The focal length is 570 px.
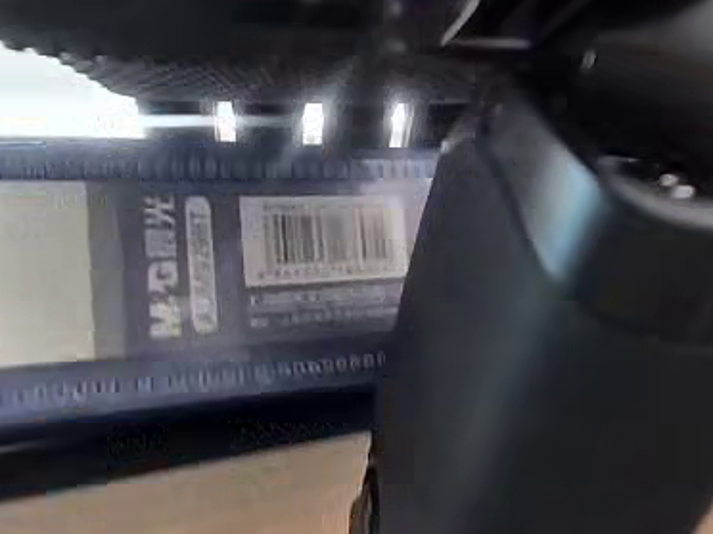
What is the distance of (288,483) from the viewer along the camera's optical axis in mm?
94

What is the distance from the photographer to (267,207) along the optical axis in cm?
8.4

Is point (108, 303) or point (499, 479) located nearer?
point (499, 479)

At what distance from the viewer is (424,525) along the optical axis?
0.205 feet

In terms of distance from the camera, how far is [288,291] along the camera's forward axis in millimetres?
84

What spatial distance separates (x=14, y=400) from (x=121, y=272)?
21 mm

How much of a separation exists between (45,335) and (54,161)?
0.024 meters

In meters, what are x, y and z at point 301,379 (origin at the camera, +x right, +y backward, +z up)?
(-0.008, -0.083, -0.016)

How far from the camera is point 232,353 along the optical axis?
8.1cm

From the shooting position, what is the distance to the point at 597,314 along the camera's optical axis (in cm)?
4.6

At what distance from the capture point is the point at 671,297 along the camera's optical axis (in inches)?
1.75

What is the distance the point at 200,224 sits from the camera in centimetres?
8.0

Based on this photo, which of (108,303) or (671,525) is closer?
(671,525)

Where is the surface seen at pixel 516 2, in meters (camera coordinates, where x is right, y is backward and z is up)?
(0.014, -0.051, 0.024)

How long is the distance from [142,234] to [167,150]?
0.013m

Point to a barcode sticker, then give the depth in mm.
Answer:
(319, 245), 86 mm

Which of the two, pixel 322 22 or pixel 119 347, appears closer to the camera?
pixel 322 22
